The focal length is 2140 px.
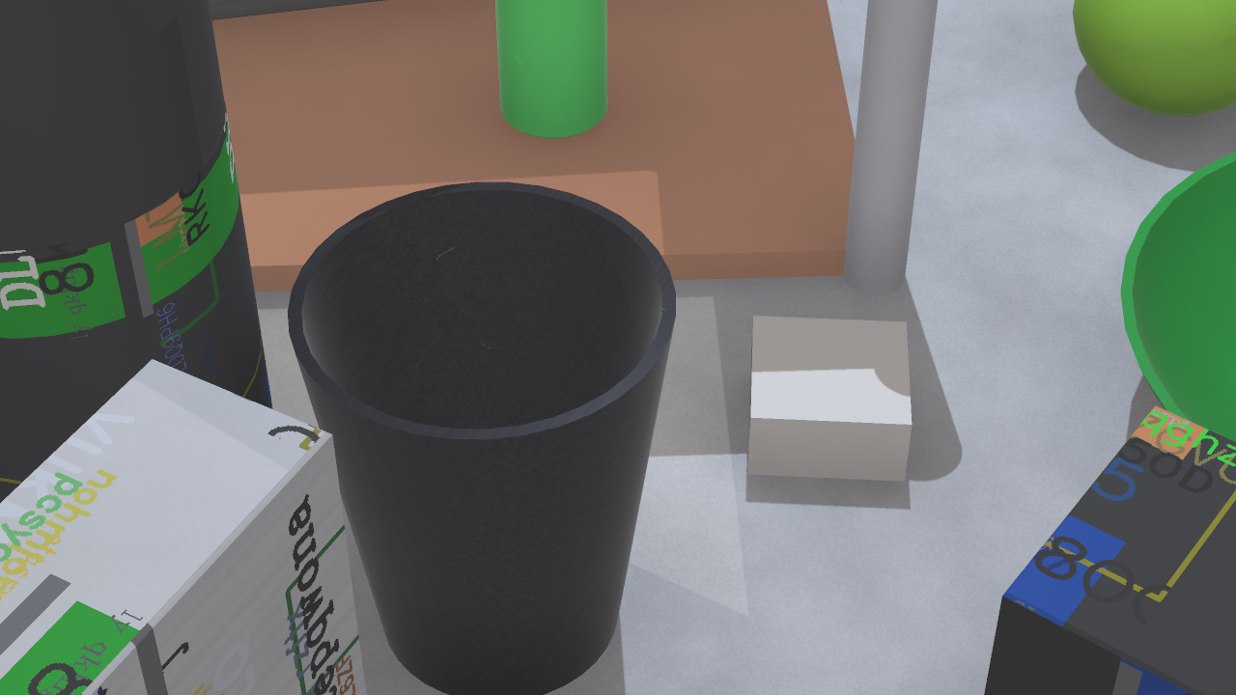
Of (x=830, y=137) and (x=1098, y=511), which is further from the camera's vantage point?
(x=830, y=137)

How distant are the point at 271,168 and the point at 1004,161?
0.223 meters

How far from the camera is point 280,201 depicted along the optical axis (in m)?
0.628

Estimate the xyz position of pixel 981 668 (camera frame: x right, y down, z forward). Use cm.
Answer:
(8.7, 7.7, 51.2)

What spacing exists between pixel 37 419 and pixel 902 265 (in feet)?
0.894

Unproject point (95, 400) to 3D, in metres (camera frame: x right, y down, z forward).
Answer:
(-0.103, 0.010, 0.422)

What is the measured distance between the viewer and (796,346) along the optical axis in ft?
1.853

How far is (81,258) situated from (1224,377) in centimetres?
31.7

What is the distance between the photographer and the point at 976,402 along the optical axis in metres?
0.579

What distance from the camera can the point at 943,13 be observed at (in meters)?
0.716

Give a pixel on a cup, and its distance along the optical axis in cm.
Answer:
(489, 347), 51.1 cm

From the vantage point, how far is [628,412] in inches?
17.47

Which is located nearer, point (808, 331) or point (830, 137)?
point (808, 331)

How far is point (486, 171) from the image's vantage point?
2.093 ft

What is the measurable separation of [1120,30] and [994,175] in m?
0.057

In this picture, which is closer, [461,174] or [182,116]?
[182,116]

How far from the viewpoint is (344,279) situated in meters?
0.478

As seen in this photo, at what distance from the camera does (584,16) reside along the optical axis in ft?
2.043
